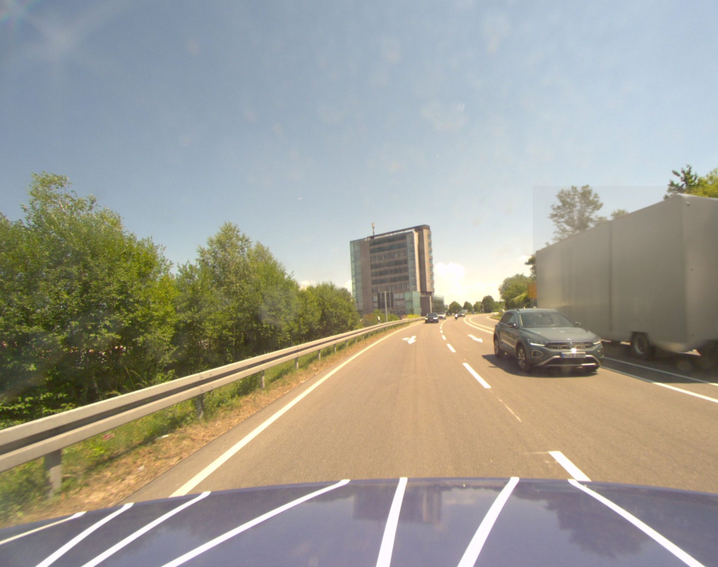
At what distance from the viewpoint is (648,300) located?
766 cm

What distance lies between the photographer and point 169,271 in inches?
675

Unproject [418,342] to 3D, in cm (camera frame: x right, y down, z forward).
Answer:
(352, 334, 1797)

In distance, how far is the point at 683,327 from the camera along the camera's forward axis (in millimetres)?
6535

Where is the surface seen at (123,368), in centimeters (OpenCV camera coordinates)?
(-1041, 395, 1624)

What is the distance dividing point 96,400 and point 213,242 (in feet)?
38.2

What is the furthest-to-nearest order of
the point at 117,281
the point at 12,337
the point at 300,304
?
the point at 300,304, the point at 117,281, the point at 12,337

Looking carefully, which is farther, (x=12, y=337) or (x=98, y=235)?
(x=98, y=235)

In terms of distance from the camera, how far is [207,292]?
68.7 feet

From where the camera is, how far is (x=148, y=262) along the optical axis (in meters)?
16.3

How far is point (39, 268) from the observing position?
12.8 m

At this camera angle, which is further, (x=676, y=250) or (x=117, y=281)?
(x=117, y=281)

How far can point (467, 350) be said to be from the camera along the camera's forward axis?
13350 mm

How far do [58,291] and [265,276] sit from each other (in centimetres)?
1385

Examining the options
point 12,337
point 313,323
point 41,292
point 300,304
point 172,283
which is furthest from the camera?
point 313,323

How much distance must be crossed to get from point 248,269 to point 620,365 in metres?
23.1

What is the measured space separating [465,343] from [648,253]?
9650 mm

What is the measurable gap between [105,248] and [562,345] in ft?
54.0

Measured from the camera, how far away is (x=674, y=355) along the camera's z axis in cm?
700

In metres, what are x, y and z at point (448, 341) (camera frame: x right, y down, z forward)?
(5.09, 3.25, 17.50)

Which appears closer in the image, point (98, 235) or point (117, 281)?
point (117, 281)

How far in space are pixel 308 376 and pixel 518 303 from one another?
141ft

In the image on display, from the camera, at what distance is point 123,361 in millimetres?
16267
